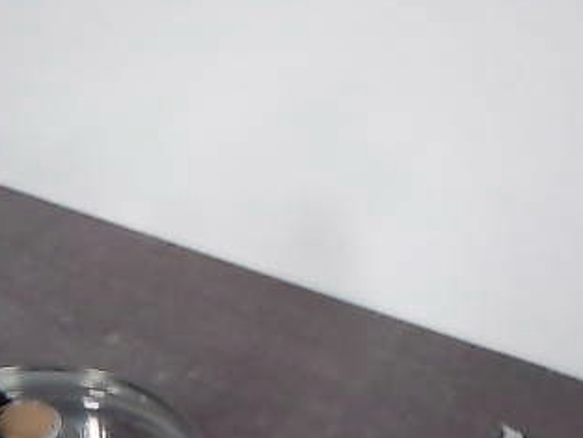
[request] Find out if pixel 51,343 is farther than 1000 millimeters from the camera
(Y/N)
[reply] N.
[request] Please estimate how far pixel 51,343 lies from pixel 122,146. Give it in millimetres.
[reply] About 262 millimeters, straight-line.
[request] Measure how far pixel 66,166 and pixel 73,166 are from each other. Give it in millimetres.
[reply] I'd say 11 millimeters.
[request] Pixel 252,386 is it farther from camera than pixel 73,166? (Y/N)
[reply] N.
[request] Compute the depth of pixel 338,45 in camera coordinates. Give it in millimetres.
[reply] Maybe 824 millimeters.
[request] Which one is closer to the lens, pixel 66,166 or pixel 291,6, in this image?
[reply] That would be pixel 291,6.
